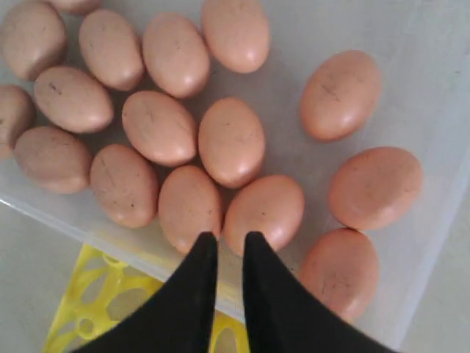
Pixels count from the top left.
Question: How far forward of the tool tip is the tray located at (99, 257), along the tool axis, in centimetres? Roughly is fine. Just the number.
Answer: 10

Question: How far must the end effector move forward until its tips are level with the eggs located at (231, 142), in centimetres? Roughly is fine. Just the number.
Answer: 10

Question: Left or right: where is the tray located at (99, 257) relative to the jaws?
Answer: left

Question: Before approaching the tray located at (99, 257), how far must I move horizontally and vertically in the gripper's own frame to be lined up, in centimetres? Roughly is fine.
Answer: 9 left, 7 down

